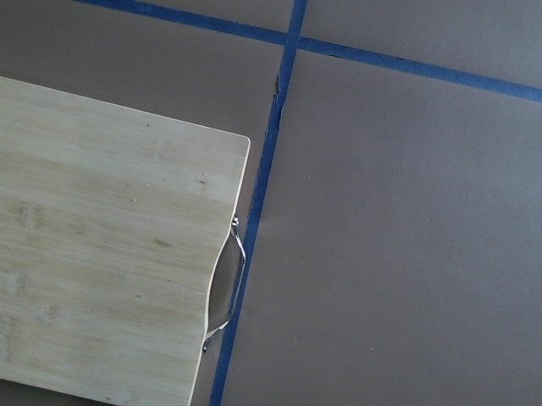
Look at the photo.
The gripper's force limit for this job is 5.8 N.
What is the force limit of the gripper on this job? 5.8 N
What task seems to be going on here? No action is visible, so the task can't be told for sure, but it may involve moving the wooden board by its handle.
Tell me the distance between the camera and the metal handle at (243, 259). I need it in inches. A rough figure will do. 13 inches
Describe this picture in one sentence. A pale wooden board or tray with a metal handle lies on a grey-brown surface marked with crossing blue lines.
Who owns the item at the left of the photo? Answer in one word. Unknown
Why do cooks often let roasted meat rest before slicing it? Resting helps the meat keep more of its juices when it is cut.
